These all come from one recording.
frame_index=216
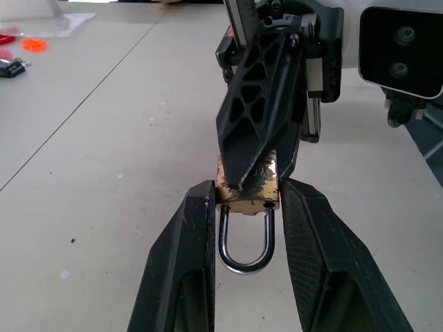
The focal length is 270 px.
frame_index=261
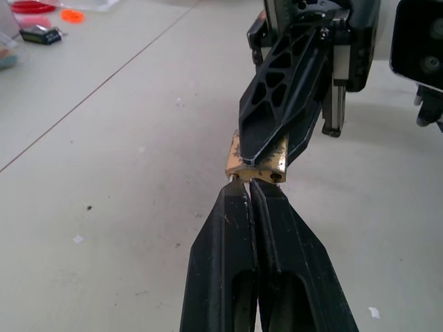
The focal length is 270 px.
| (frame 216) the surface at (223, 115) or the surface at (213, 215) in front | the surface at (213, 215) |
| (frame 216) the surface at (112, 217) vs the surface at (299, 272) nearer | the surface at (299, 272) |
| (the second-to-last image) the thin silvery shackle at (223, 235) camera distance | 0.090 metres |
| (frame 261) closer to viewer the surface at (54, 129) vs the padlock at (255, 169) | the padlock at (255, 169) |
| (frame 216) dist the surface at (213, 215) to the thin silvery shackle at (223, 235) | 0.013 metres |
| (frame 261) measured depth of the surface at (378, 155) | 0.252 metres |
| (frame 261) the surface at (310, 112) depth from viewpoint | 0.124 metres |
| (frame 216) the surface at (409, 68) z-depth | 0.121 metres |
